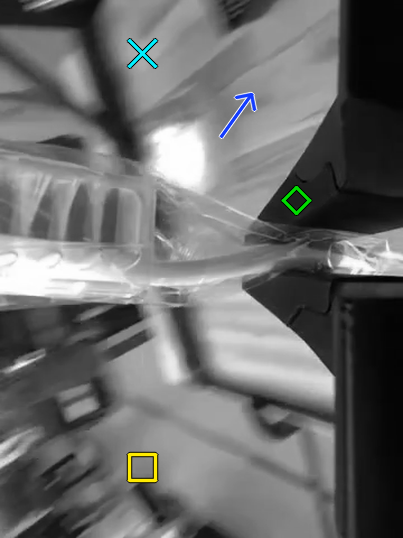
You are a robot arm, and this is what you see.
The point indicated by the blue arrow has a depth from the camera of 49.1 cm.
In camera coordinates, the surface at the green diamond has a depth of 7.2 cm.
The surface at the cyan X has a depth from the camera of 62.6 cm.
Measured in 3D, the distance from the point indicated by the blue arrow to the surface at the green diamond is 47.3 cm.
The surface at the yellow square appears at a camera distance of 449.9 cm.
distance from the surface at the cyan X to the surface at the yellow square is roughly 488.8 cm
